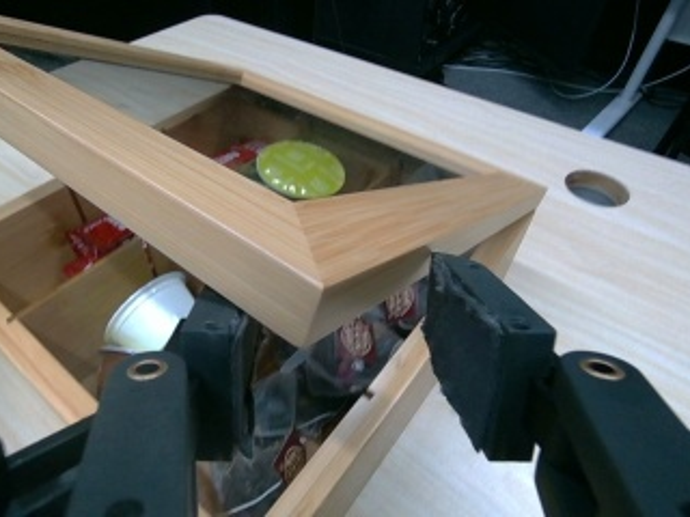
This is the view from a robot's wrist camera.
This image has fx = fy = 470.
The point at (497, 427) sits 7.6 centimeters from the camera.
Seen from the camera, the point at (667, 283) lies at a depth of 33.7 centimeters.
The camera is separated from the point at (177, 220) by 8.2 centimeters.
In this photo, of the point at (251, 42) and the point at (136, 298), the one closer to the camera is the point at (136, 298).
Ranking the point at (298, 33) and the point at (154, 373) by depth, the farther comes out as the point at (298, 33).
